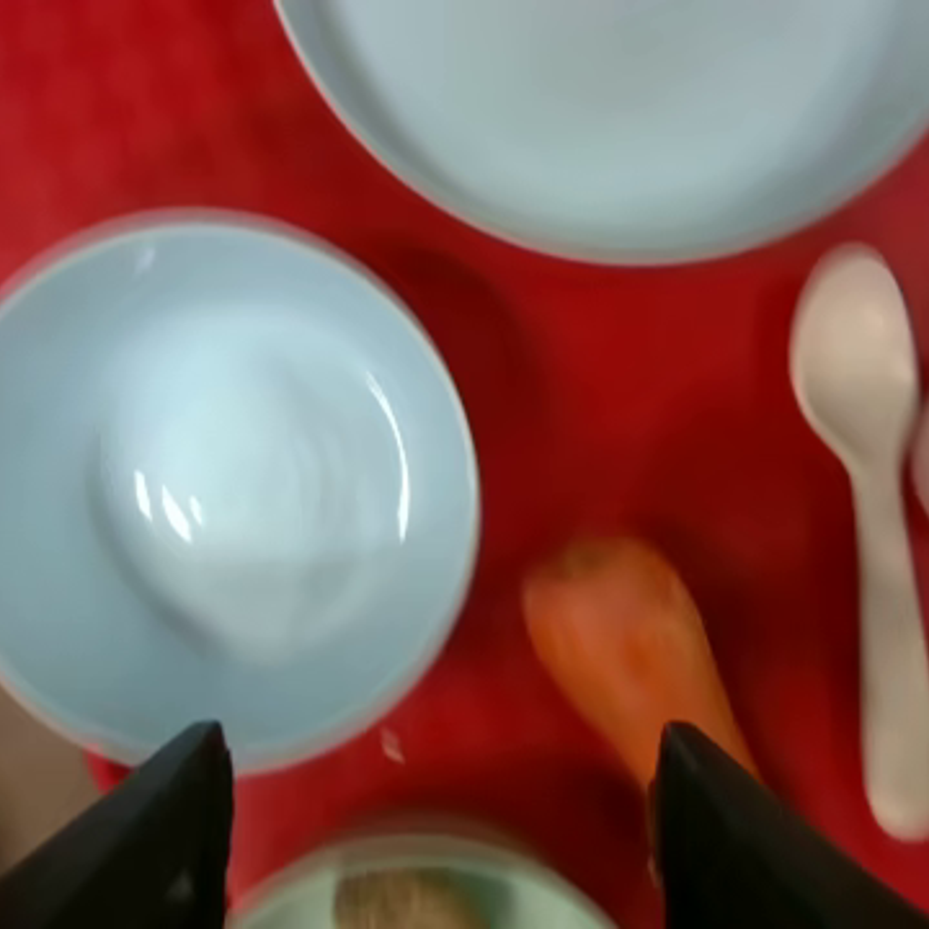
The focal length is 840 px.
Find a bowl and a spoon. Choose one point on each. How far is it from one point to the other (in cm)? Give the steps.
Bowl: at (205, 465), depth ≈ 22.2 cm
Spoon: at (852, 334), depth ≈ 21.4 cm
Gap in the image plane ≈ 17.2 cm
Depth gap = 22.2 - 21.4 = 0.8 cm
Straight-line distance = √(gap in the image plane² + depth gap²) = √(17.2² + 0.8²) = 17.2 cm
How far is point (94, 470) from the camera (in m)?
0.220
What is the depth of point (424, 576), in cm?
20.2
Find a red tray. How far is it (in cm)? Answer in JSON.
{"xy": [50, 114], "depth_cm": 21.7}
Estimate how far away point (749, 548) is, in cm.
22.8
